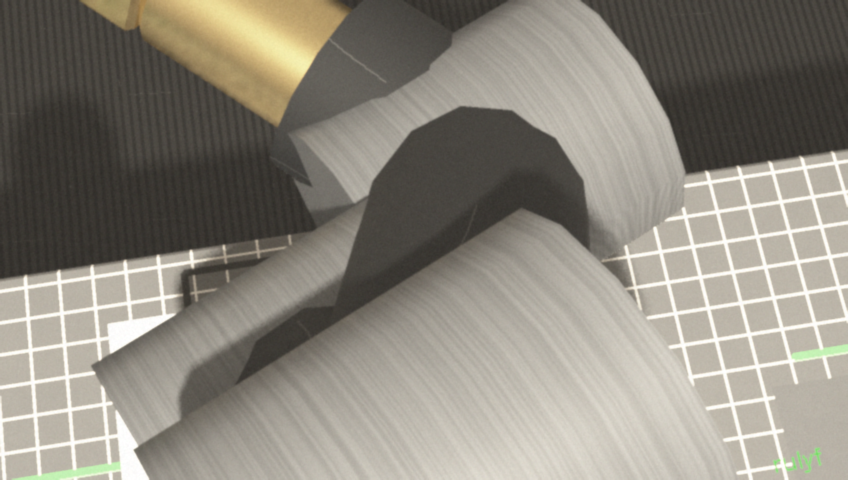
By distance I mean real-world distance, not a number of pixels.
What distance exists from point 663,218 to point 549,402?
24.9cm

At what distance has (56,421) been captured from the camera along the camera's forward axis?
2.288ft

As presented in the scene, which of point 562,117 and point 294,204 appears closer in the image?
point 562,117

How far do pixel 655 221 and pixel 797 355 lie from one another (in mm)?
168

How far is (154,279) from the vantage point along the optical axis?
0.723m

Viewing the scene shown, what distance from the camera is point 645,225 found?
1.885 ft

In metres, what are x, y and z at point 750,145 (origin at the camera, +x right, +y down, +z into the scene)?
(0.380, -0.110, 1.790)

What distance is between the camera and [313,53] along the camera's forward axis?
0.569 metres

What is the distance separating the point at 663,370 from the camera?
34.5 centimetres

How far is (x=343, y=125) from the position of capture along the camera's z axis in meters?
0.546

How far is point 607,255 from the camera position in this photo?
574 millimetres

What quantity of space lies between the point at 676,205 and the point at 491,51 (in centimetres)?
9.2

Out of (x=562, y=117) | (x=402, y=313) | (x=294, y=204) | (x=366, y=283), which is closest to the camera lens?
(x=402, y=313)

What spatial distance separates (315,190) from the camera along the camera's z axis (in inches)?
22.81

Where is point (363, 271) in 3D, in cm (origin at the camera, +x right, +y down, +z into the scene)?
(-1.7, 0.9, 44.3)

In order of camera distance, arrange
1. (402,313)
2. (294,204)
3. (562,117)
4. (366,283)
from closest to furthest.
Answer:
(402,313), (366,283), (562,117), (294,204)

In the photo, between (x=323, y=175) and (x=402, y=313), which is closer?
(x=402, y=313)

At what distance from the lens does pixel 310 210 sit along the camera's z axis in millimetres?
615

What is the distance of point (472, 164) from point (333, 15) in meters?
0.118

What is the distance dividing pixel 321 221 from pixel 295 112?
0.060 meters

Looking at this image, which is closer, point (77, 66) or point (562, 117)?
point (562, 117)

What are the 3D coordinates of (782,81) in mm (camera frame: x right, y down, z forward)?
(425, -188, 1821)

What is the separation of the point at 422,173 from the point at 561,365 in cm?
15.7
